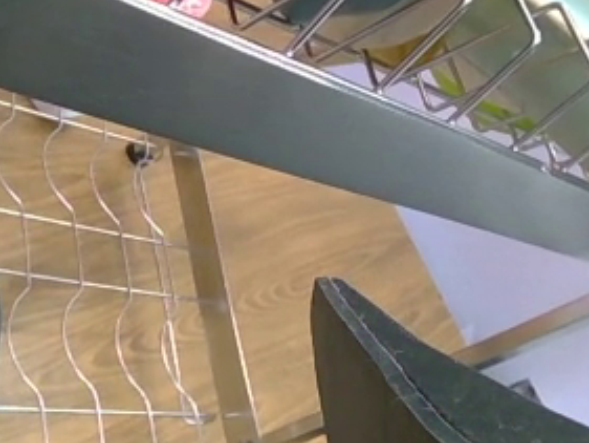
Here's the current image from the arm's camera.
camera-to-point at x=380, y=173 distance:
20.0 cm
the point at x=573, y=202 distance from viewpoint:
25.1 cm
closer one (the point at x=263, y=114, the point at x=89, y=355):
The point at x=263, y=114
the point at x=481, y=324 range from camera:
95.6 cm
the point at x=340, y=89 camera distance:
16.5 cm
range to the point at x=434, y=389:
9.4 cm
